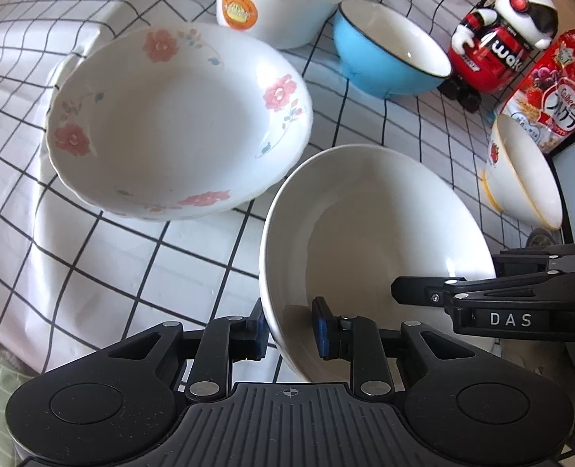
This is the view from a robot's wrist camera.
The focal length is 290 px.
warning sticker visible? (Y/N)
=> N
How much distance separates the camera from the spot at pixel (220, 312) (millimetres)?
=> 156mm
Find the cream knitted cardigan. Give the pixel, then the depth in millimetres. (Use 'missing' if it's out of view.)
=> missing
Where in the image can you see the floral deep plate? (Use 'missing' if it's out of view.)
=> (172, 121)
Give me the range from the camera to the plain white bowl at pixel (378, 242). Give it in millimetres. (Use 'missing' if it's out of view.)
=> 184mm
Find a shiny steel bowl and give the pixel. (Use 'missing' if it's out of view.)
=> missing
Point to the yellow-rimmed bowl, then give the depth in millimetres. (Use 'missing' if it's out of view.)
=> (522, 171), 291mm
